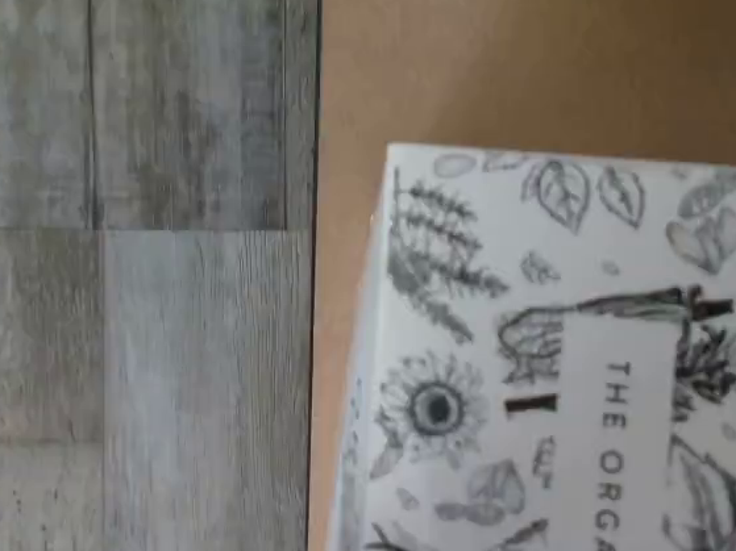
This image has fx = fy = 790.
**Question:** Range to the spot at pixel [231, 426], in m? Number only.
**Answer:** 0.361

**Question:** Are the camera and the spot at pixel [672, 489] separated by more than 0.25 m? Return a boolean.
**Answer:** False

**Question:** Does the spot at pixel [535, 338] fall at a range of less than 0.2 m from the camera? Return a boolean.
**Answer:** True

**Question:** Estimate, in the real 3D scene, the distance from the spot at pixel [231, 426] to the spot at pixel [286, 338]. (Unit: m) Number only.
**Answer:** 0.047

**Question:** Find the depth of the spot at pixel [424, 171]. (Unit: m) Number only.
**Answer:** 0.106

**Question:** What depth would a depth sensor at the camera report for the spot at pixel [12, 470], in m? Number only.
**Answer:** 0.358

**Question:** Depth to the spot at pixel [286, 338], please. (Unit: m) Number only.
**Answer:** 0.361

